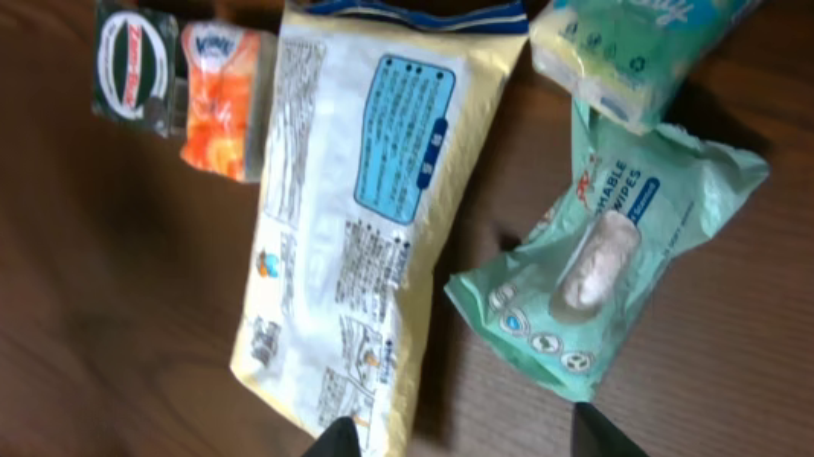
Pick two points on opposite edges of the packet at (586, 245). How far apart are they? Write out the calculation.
True size: about 11.1 cm
Edges: (500, 355), (679, 128)
Size in pixels = sqrt((679 - 500)^2 + (355 - 128)^2) = 289 px
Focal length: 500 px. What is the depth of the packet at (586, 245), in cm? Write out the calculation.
Depth = focal length * true size / size in pixels = 500 * 11.1 / 289 = 19.2 cm
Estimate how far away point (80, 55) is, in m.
0.317
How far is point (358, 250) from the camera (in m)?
0.200
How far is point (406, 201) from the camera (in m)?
0.185
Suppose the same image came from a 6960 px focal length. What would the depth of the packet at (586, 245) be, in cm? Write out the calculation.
Depth = focal length * true size / size in pixels = 6960 * 11.1 / 289 = 267.3 cm
